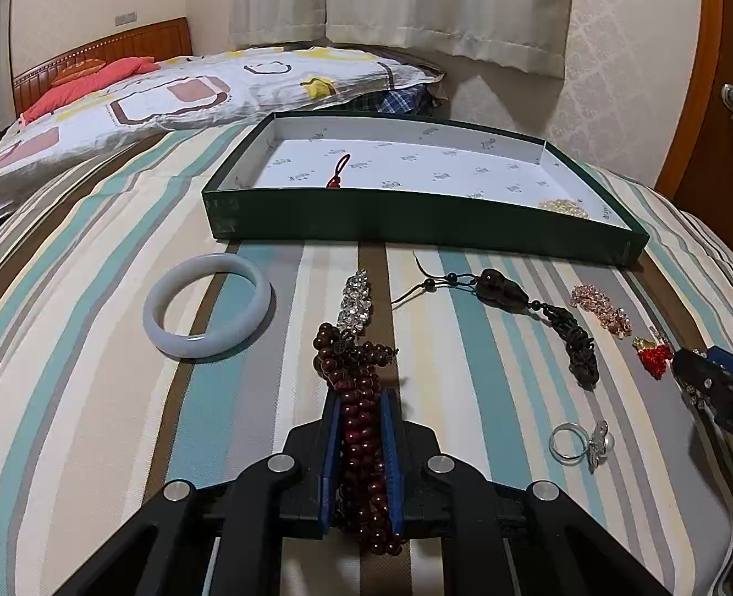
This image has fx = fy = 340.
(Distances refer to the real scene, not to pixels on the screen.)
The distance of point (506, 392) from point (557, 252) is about 5.2 in.
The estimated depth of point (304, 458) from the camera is 3.0 in.
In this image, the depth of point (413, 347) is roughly 6.0 in.
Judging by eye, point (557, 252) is 8.4 in from the camera.
